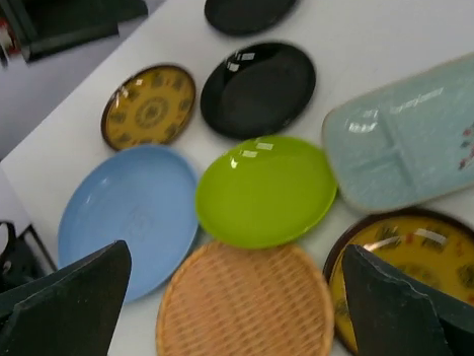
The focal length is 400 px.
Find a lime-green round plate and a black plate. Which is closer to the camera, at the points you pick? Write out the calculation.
Lime-green round plate: pixel (266, 191), depth: about 43.5 cm
Black plate: pixel (259, 89), depth: about 49.9 cm
Compare the depths: 43.5 < 49.9
Answer: lime-green round plate
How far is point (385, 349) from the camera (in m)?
0.108
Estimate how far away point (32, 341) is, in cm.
8.4
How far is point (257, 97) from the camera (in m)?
0.495
